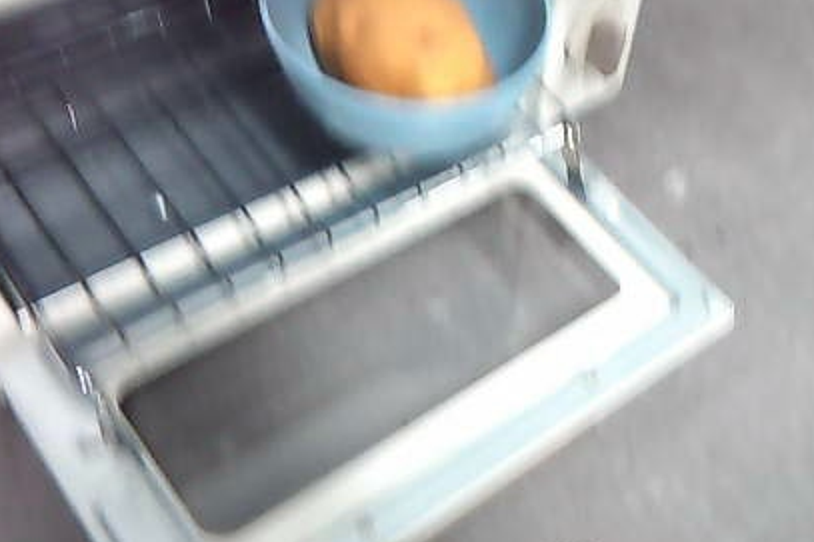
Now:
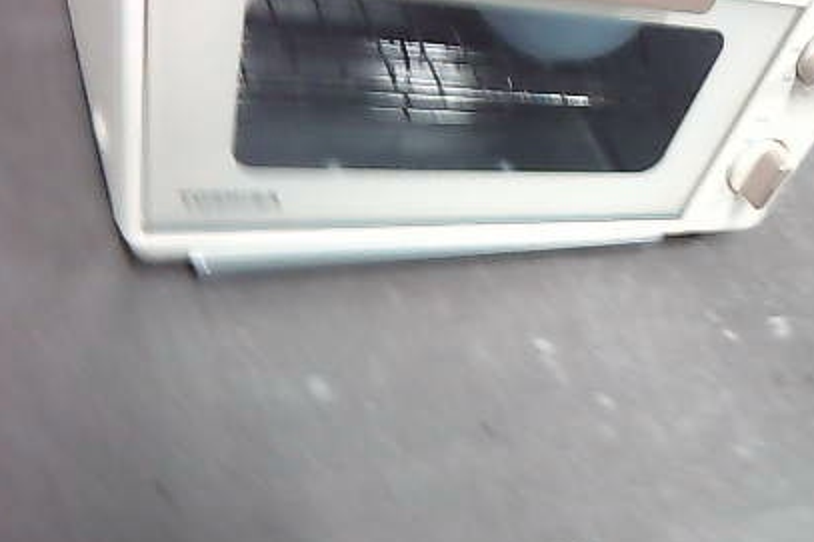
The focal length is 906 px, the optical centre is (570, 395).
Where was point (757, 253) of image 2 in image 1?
[633, 103]
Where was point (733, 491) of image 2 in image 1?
[661, 390]
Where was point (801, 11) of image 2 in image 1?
out of view
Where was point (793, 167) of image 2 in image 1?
[631, 14]
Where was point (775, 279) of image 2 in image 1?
[659, 127]
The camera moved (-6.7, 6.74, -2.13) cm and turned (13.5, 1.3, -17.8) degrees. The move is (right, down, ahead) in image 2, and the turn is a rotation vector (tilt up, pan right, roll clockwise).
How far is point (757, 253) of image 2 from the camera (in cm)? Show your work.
Same point in image 1: (633, 103)
Lens distortion: small
Without the rotation = (633, 103) rotated by (-13.5, -1.3, 17.8) degrees = (661, 351)
Shift in y = 351 − 253 = 98 px
Pixels from centre = 351 − 395 = -44 px
Depth = (focal length × move down − pixels from centre × move ahead) / shift = (906 × 6.74 − (-44) × (-2.13)) / 98 = (6106.44 − 93.72) / 98 = 6012.72 / 98 = 61.4 cm
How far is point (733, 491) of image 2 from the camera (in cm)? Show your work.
Same point in image 1: (661, 390)
Lens distortion: small
Without the rotation = (661, 390) rotated by (-13.5, -1.3, 17.8) degrees = (606, 630)
Shift in y = 630 − 491 = 139 px
Pixels from centre = 630 − 395 = 235 px
Depth = (focal length × move down − pixels from centre × move ahead) / shift = (906 × 6.74 − 235 × (-2.13)) / 139 = (6106.44 − (-500.55)) / 139 = 6606.99 / 139 = 47.5 cm
